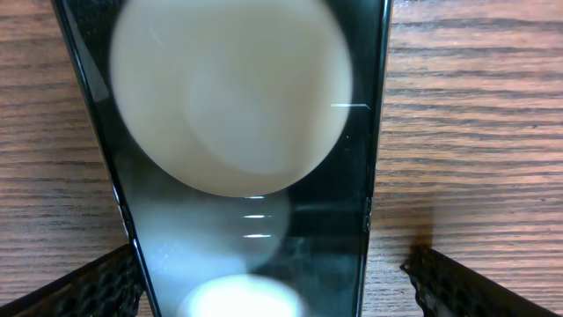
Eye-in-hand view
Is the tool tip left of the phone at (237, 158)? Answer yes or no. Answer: no
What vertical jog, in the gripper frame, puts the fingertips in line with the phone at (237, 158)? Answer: up by 39 millimetres
